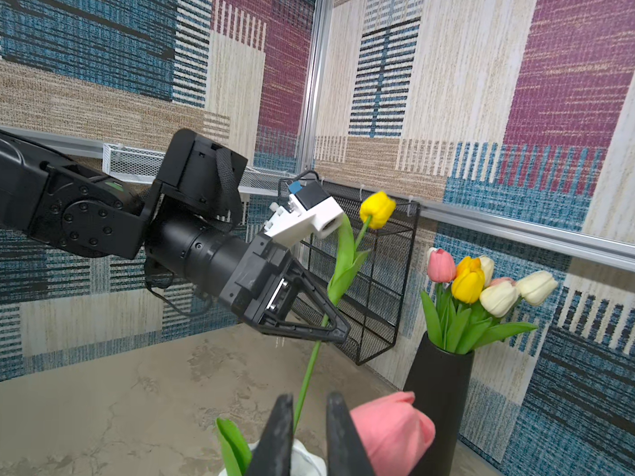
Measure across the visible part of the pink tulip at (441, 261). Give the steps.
Real size ≈ 4.4 cm
Endpoints: (441, 249), (441, 282)
Apparent size = 282 − 249 = 33 px
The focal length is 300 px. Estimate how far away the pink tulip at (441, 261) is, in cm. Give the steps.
Distance = focal length × real size ÷ apparent size = 300 × 4.4 ÷ 33 = 40.0 cm
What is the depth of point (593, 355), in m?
0.44
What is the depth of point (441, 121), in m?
0.58
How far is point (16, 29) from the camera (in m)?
0.48
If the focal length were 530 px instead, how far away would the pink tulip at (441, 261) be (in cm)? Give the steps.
Distance = focal length × real size ÷ apparent size = 530 × 4.4 ÷ 33 = 70.7 cm
